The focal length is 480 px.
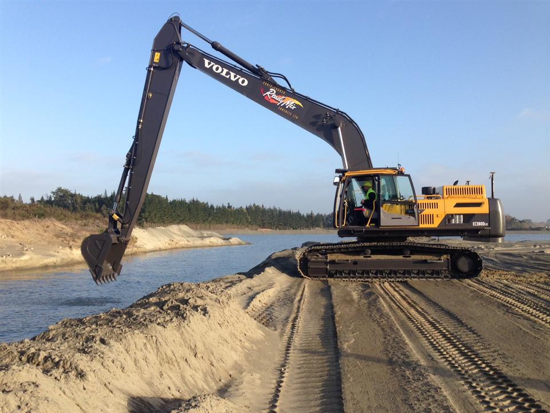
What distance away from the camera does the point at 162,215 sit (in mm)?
67000

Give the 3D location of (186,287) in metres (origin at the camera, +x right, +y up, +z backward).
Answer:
(-1.50, -1.38, -8.16)

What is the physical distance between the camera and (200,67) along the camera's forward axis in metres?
12.4

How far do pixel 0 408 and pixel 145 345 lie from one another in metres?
2.01

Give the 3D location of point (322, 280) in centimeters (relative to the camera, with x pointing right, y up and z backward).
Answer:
(127, -197, -1289)

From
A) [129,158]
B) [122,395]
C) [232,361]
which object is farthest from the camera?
[129,158]

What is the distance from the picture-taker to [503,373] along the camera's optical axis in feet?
17.1

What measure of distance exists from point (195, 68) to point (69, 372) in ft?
32.5

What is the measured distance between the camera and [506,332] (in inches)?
272

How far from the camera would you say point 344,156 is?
12.3 meters

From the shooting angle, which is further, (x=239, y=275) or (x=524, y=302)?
(x=239, y=275)

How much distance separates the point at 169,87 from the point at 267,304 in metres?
5.82

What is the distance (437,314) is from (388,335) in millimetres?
1808

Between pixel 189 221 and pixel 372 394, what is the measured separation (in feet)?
244

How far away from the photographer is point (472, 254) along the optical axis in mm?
12516

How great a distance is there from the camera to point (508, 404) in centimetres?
441

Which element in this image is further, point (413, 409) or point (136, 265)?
point (136, 265)

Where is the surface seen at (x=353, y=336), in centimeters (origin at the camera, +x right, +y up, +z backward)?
(112, -185, -687)

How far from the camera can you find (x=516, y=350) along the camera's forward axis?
6016 mm

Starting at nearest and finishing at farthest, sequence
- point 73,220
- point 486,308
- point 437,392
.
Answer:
1. point 437,392
2. point 486,308
3. point 73,220

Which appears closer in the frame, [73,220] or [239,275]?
[239,275]

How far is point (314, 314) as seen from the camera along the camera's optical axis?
8586mm

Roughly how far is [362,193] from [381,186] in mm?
516
